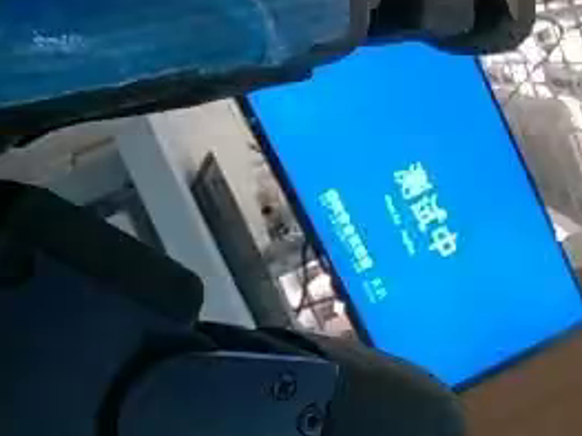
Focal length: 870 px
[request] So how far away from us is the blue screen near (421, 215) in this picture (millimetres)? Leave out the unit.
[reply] 1279
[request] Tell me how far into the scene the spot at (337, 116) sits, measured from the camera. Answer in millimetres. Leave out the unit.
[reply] 1254
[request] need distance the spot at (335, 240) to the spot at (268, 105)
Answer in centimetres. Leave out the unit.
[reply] 21.8
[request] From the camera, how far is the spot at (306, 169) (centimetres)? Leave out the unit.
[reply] 125.9
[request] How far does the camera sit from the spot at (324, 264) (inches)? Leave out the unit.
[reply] 50.6
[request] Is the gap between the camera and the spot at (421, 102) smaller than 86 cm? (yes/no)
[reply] no
